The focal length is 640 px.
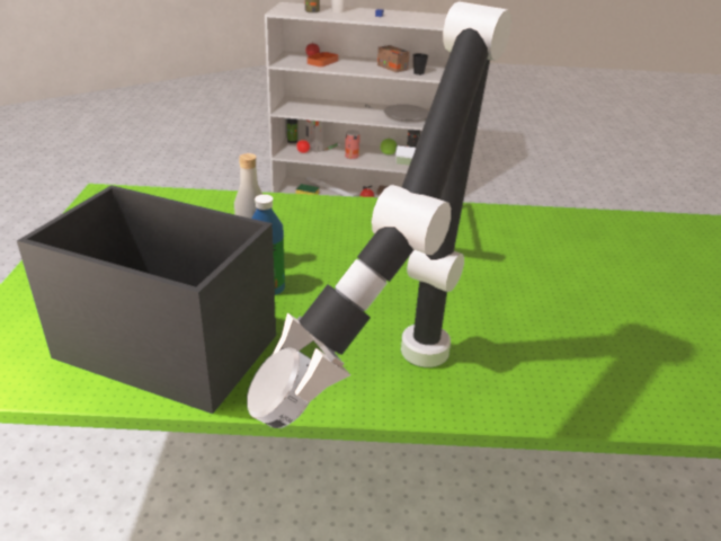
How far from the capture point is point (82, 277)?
892 millimetres

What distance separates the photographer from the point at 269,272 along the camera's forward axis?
1011 millimetres

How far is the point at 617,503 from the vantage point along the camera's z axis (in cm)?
170.4

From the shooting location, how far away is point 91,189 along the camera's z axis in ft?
4.982

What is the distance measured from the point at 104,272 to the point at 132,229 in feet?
0.756

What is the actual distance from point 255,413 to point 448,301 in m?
0.597

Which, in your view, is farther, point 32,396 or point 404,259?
point 32,396

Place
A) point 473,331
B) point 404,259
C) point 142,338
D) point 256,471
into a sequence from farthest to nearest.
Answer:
point 256,471
point 473,331
point 142,338
point 404,259

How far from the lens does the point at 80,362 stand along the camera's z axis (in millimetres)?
1000

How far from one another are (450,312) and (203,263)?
449mm

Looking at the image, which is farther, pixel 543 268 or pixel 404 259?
pixel 543 268

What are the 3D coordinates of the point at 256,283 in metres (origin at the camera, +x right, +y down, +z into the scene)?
(-0.159, 0.020, 0.975)

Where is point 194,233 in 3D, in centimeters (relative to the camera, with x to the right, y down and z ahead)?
(-26.9, -5.9, 103.6)

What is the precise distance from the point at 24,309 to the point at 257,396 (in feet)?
2.122

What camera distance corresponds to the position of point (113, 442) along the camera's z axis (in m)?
1.802

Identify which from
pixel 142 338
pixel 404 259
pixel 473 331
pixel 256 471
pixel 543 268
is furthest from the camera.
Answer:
pixel 256 471

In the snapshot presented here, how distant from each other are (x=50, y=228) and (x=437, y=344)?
62.1 cm

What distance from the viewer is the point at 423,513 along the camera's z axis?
5.421 feet

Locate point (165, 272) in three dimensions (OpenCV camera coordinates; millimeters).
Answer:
(-339, 3, 1108)

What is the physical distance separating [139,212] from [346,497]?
98.9 centimetres

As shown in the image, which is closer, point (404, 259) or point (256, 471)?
point (404, 259)

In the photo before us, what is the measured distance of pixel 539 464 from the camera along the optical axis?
180.0cm

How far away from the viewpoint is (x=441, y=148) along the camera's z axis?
0.722 m
